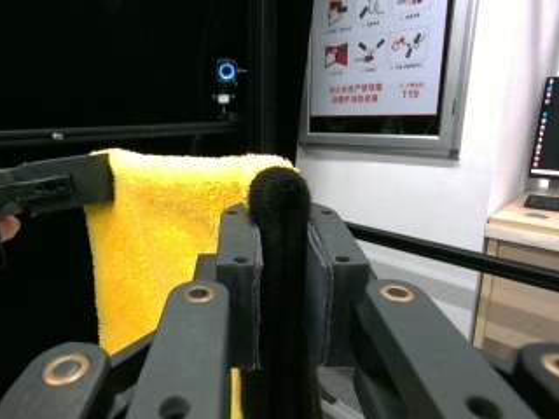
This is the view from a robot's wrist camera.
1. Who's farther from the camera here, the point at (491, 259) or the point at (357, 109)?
the point at (357, 109)
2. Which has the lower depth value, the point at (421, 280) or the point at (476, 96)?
the point at (476, 96)
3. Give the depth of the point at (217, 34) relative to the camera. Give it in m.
1.34 metres
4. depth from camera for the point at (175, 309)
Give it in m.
0.06 metres
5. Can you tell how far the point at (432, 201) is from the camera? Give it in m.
1.32 metres
